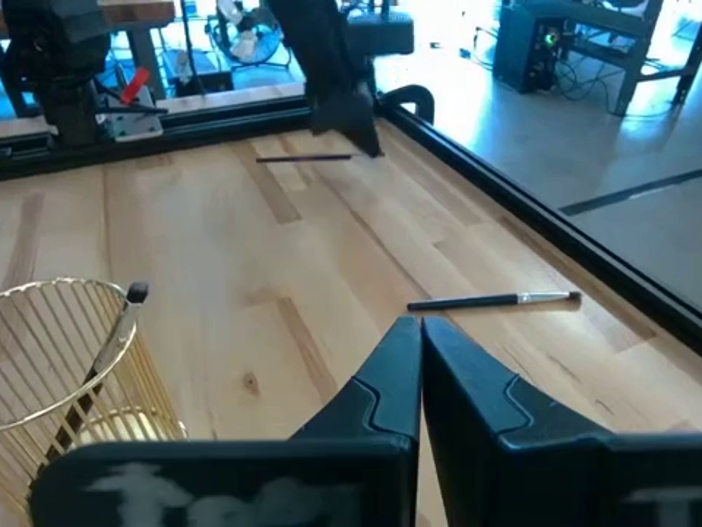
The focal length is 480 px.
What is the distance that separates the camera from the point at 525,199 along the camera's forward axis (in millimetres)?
434

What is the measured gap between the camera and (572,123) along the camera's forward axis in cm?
273.2

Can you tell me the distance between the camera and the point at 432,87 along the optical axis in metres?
3.25

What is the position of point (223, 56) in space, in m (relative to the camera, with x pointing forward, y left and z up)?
(3.294, 0.871, 1.418)

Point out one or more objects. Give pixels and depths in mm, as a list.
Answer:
- cup [27, 359]: 274 mm

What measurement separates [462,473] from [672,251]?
207.2 cm

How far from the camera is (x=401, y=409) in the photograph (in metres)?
0.07

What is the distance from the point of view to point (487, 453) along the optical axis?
63 mm

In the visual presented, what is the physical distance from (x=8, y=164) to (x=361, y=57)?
0.38 meters

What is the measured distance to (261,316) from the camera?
345 mm

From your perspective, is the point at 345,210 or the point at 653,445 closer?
the point at 653,445

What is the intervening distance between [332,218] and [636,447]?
416 millimetres

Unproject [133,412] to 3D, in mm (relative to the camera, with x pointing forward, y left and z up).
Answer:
(210, 93, -64)

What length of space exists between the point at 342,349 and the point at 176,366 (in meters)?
0.11

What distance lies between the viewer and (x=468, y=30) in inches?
154.87

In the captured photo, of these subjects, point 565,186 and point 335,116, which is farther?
point 565,186

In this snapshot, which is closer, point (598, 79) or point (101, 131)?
point (101, 131)

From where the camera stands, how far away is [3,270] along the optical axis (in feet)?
1.29
